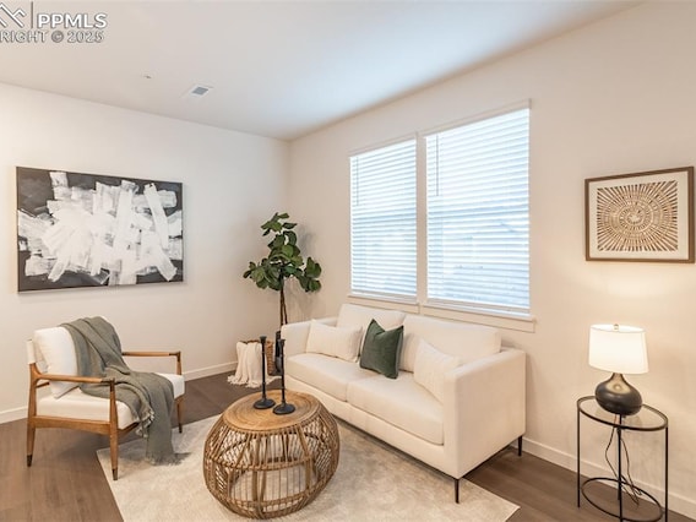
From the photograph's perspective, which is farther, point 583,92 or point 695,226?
point 583,92

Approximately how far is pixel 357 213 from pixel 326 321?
1258mm

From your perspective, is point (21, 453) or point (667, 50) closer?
point (667, 50)

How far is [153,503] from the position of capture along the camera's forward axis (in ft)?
7.49

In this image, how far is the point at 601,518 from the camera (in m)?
2.14

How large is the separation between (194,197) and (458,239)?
3.05 meters

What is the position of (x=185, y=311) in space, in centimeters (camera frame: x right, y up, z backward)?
(-188, -59, -444)

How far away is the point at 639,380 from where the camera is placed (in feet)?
7.76

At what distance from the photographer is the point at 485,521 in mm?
2116

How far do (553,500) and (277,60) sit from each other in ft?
11.6

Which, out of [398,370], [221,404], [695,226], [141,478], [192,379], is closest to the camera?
[695,226]

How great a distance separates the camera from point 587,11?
2392 millimetres

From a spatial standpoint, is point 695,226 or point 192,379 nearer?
point 695,226

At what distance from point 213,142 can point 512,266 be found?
3.65 meters

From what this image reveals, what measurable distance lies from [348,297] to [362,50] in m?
2.57

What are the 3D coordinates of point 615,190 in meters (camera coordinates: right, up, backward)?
(1.68, 0.44, -2.43)

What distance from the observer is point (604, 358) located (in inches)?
83.9

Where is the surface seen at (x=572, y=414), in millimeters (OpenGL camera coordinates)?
(1532, -1048, -2635)

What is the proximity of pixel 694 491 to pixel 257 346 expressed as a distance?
374 cm

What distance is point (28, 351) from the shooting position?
275 cm

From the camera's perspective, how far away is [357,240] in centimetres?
440

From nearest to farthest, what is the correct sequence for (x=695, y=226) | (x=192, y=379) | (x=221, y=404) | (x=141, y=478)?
1. (x=695, y=226)
2. (x=141, y=478)
3. (x=221, y=404)
4. (x=192, y=379)

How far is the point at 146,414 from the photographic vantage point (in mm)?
2688
